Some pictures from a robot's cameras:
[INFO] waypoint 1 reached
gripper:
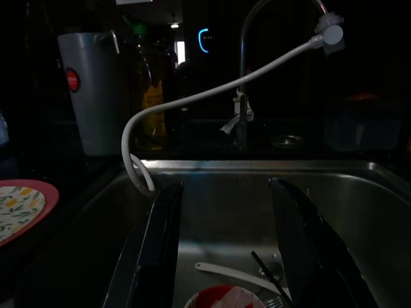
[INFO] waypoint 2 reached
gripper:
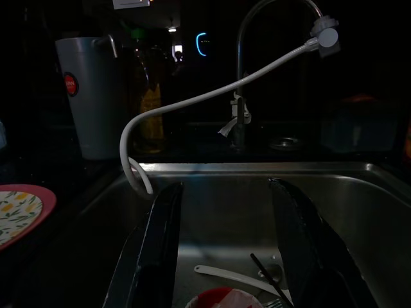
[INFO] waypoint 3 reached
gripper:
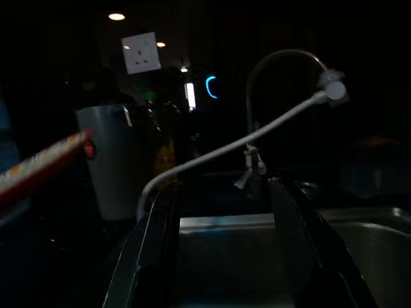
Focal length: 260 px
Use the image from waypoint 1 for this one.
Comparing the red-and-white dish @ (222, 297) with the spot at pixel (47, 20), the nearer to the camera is the red-and-white dish @ (222, 297).
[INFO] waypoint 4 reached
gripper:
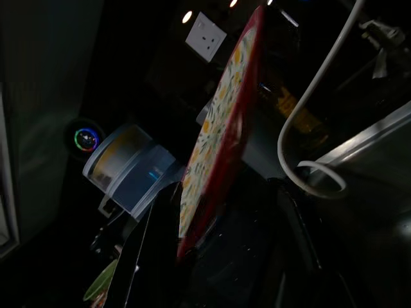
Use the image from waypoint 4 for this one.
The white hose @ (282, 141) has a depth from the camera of 17 inches.
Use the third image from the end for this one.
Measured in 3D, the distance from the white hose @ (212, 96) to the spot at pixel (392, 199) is 14 inches.
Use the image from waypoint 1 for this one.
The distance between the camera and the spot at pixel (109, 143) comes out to 22 inches.
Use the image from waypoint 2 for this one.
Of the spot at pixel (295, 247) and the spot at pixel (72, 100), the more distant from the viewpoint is the spot at pixel (72, 100).
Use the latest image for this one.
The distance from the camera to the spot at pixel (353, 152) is 20 inches.
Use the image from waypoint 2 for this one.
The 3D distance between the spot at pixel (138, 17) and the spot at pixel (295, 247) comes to 25 inches.
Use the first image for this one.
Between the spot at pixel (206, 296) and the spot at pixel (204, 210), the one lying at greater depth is the spot at pixel (204, 210).
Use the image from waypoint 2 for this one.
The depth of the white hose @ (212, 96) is 19 inches.
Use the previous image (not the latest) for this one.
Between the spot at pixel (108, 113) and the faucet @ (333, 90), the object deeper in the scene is the spot at pixel (108, 113).
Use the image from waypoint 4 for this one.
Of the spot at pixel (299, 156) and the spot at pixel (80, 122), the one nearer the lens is the spot at pixel (299, 156).
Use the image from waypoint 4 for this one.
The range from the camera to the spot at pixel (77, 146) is 30 inches.
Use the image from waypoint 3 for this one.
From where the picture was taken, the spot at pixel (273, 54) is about 19 inches away.
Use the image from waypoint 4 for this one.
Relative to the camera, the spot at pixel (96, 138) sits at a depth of 30 inches.
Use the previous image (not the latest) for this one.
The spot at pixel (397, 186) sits 21 inches from the camera.
